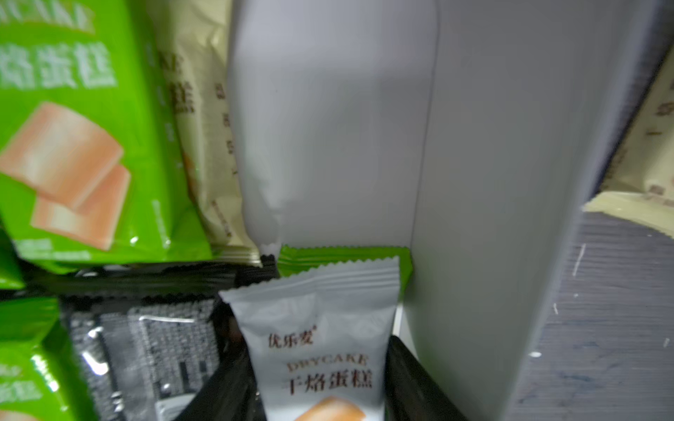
- If a robot misplaced the white packet located at (x=314, y=319) onto the green packet located at (x=97, y=204)'s location, which direction in the image fixes it, right or left?
(A) left (B) right
- B
- From the camera's view, the space between the white packet located at (x=314, y=319) and the pale yellow packet located at (x=193, y=24) lies on which side of the pale yellow packet located at (x=193, y=24), right or left?
(A) left (B) right
- B
- In OpenGL-style texture coordinates with v = 0 at the bottom of the image, which has the smaller v, the pale yellow packet located at (x=193, y=24) or the white packet located at (x=314, y=319)?
(A) the pale yellow packet (B) the white packet
- B
